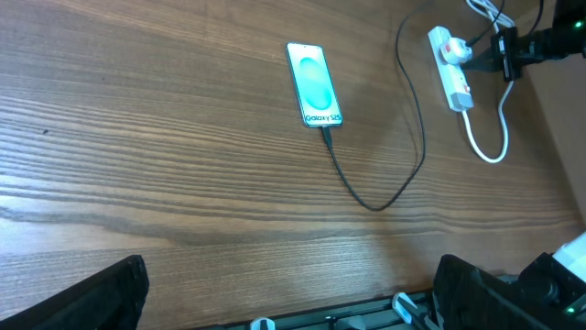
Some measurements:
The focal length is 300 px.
Operator: How far left/right must the TCP travel to sit in line with the phone in cm? Positive means right.
Robot: 3.3
Operator: Along the gripper's pointing direction, would the phone lie beyond a 20 cm advance?
Robot: Yes
